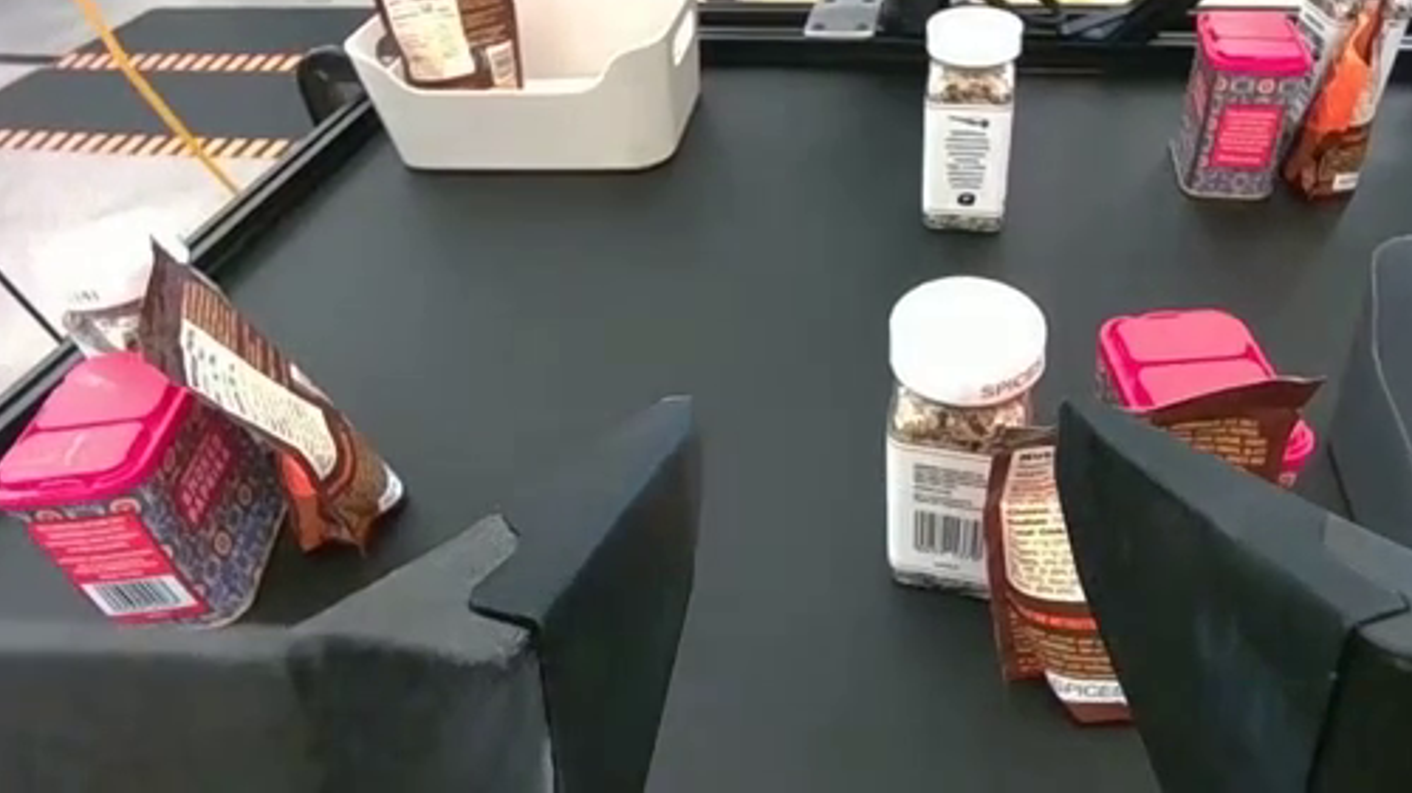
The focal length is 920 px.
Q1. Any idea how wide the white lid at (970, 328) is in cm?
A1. 4 cm

